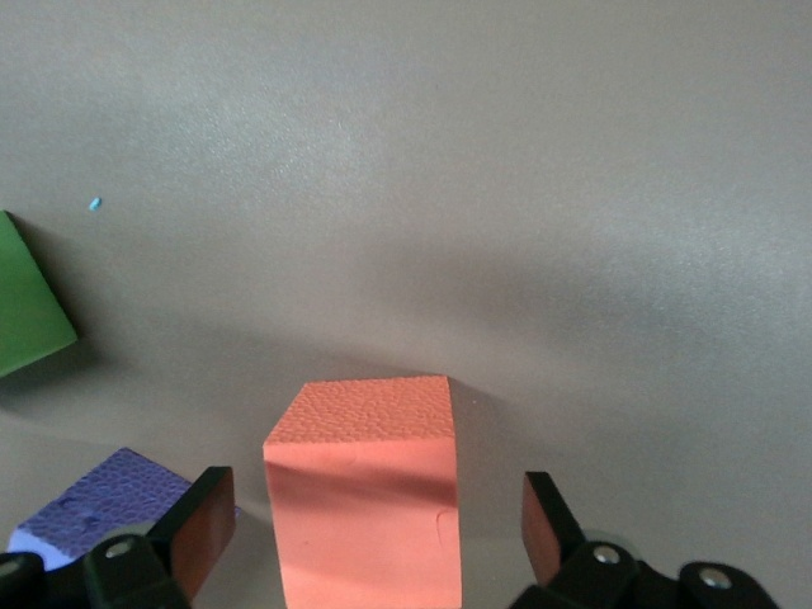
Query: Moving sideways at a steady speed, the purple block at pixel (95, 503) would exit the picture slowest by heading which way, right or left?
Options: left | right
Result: right
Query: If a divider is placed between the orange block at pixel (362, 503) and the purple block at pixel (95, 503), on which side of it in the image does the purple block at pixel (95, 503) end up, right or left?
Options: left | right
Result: left
